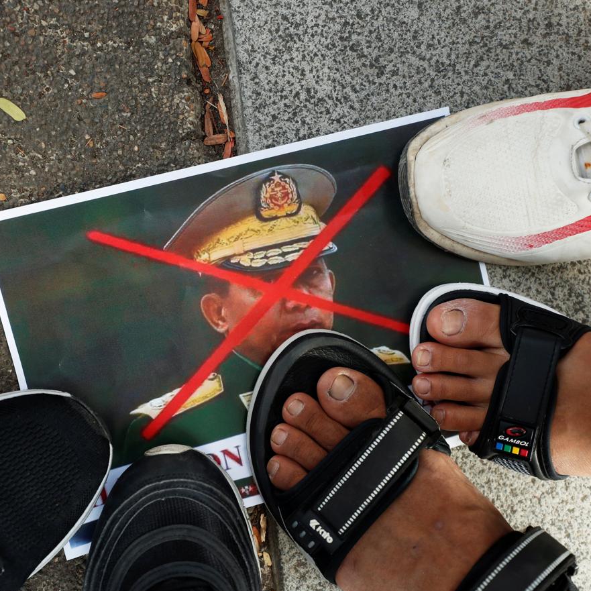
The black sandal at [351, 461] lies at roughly 489 mm from the camera.
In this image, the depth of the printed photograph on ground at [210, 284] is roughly 527 mm.
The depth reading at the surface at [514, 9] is 548 mm.
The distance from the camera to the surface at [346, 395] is 514 mm.
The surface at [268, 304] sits 532 mm from the camera.
